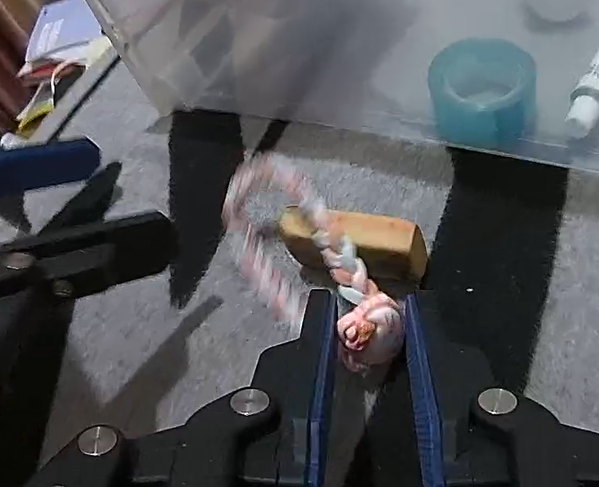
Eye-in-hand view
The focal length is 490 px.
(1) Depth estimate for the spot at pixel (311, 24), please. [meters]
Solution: 0.141 meters
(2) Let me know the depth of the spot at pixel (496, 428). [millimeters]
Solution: 72 millimeters
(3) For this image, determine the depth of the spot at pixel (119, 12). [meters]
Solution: 0.175 meters
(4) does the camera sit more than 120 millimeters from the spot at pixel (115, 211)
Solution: yes
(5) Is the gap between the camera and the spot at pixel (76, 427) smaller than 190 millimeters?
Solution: yes
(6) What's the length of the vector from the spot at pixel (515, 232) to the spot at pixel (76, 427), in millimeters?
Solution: 160 millimeters
